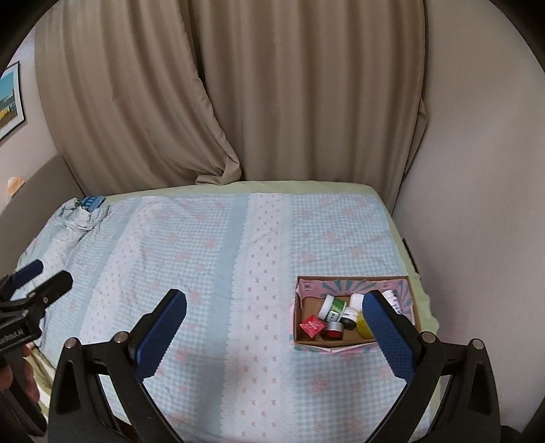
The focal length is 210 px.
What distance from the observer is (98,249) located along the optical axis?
0.716 metres

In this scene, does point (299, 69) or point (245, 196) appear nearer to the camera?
point (299, 69)

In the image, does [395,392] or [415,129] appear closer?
[395,392]

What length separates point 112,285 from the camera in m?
0.593

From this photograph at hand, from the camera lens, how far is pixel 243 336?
501 mm

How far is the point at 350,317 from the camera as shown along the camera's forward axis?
18.24 inches

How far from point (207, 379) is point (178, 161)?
37.36 inches

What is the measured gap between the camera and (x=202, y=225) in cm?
78.5

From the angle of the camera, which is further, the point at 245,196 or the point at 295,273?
the point at 245,196

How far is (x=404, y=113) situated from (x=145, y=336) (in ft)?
3.364

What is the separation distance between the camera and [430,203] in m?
0.678

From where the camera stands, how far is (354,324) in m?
0.460

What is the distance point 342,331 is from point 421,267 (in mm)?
570

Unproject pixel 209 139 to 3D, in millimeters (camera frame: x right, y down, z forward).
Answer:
(-284, -424, 845)

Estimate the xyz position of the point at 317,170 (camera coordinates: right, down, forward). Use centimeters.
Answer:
(22.8, -31.4, 100.4)

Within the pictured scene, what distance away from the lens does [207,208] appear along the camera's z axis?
84.8 centimetres

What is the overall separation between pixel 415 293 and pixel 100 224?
142.3 centimetres

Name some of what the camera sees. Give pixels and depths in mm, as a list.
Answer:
- cardboard box (354,315): 466 mm
- whole bed (218,259): 675 mm
